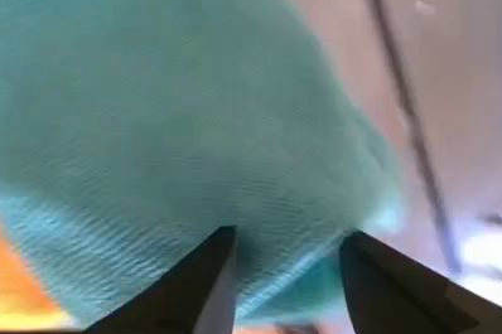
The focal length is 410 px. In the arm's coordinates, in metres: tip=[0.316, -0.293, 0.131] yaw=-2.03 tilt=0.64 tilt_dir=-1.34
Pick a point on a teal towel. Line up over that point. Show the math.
Teal towel: at (109, 82)
Going straight down, the gripper lands at: (283, 251)
Error right in the picture ≈ -0.038 m
Error up in the picture ≈ 0.049 m
Picture right, in the arm's axes = (cos(yaw), sin(yaw)) = (cos(-2.03), sin(-2.03)) = (-0.443, -0.896)
Picture up, in the arm's axes = (-sin(yaw), cos(yaw)) = (0.896, -0.443)
Move = error right * picture right + error up * picture up = -0.038 * (-0.443, -0.896) + 0.049 * (0.896, -0.443) = (0.061, 0.012) m
Goal = tip + move = (0.316, -0.293) + (0.061, 0.012) = (0.377, -0.281) m
Length of the move = sqrt(0.061^2 + 0.012^2) = 0.062 m
Lined up before the move (within 0.02 m)? 0.062 >= 0.02, so no
